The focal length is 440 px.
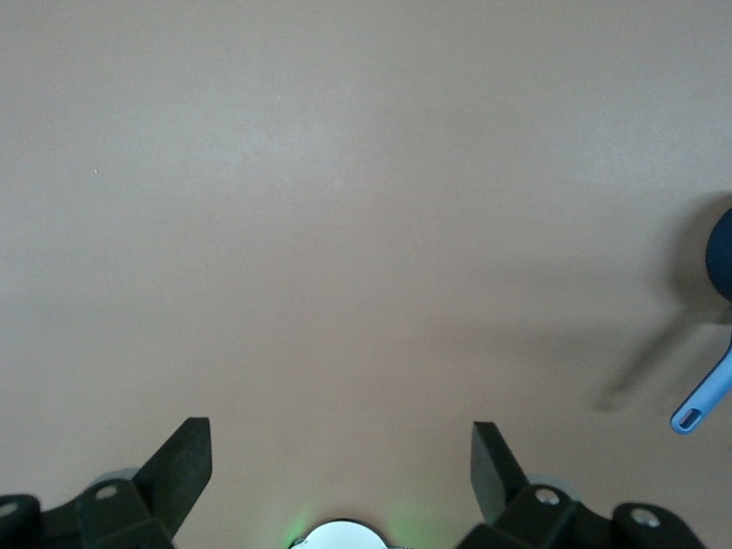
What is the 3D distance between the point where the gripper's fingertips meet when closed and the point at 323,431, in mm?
549

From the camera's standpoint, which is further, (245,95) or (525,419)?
(525,419)

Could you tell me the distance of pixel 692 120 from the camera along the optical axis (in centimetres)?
56.4

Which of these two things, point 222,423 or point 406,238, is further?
point 222,423

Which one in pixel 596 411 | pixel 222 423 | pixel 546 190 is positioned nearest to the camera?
pixel 546 190

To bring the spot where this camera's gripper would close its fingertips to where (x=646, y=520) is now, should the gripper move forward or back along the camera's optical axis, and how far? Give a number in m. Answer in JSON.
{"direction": "back", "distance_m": 0.070}

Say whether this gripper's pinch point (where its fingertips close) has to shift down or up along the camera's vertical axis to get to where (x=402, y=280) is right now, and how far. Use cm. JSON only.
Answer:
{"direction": "up", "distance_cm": 6.0}

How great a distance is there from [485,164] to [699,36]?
0.297 metres

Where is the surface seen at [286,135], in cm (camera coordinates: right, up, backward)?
(-11.4, 19.8, -60.7)

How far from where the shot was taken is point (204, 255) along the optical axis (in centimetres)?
64.7

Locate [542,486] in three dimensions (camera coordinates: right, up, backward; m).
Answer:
(0.043, -0.052, -0.110)

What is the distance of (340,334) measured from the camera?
652 millimetres

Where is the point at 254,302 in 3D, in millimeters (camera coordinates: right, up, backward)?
(-170, -34, -653)

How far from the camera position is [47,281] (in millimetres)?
673

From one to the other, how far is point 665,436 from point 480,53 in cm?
60.0

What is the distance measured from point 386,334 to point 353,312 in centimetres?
5.6

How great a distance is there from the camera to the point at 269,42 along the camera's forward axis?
0.588 metres

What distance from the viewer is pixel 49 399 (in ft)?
2.325

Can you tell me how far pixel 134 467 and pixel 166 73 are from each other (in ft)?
2.004

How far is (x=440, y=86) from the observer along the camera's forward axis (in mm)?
581

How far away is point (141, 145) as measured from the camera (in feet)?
2.052

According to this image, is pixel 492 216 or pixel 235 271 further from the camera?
pixel 235 271

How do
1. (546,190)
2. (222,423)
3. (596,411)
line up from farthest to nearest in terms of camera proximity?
(222,423)
(596,411)
(546,190)

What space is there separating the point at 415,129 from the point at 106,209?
1.513 feet

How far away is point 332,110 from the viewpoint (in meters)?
0.597

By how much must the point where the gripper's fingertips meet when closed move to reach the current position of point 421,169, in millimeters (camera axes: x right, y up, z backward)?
(81, 211, -437)

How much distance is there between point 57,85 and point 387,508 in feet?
2.602
